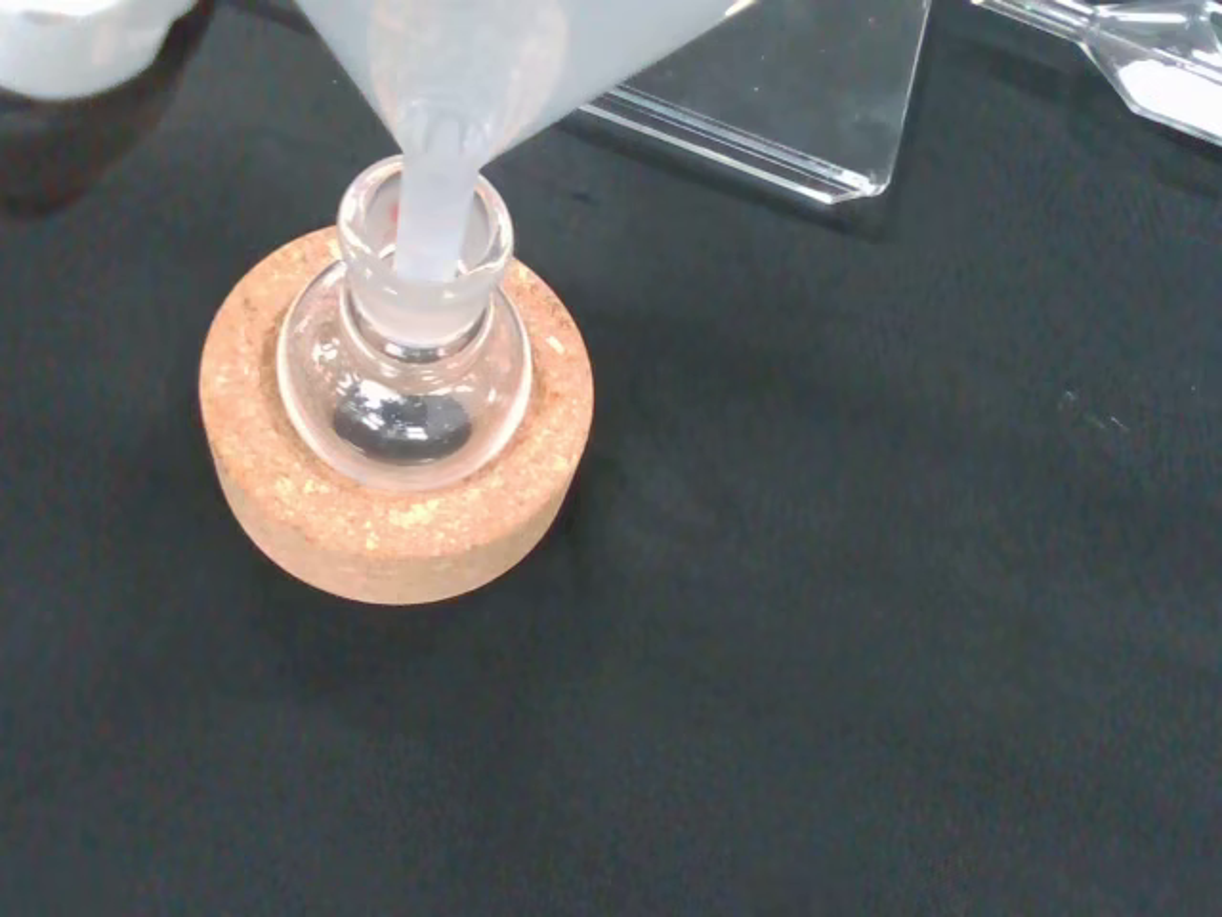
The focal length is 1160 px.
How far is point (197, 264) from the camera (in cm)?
26.9
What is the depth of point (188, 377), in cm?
25.7
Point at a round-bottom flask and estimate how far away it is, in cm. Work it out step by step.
Pixel: (405, 373)
Endpoints: (299, 299), (530, 359)
Span in the image = √((530 − 299)² + (359 − 299)²) = 239 px
Real span ≈ 4.6 cm
Depth = focal length × real span ÷ span in the image = 1160 × 4.6 ÷ 239 = 22.3 cm
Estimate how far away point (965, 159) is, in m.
0.33
